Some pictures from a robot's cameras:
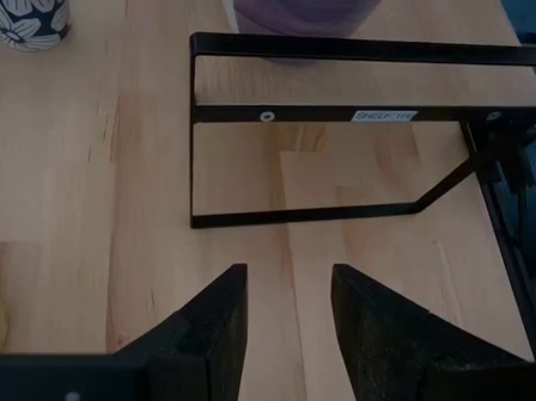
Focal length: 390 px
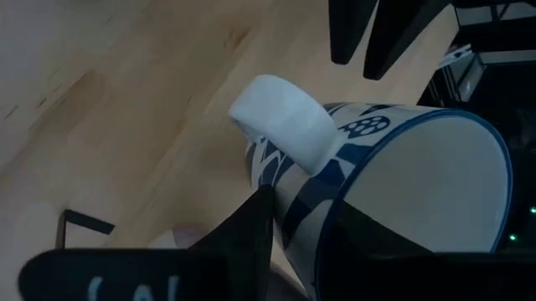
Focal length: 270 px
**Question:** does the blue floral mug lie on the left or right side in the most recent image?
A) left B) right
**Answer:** B

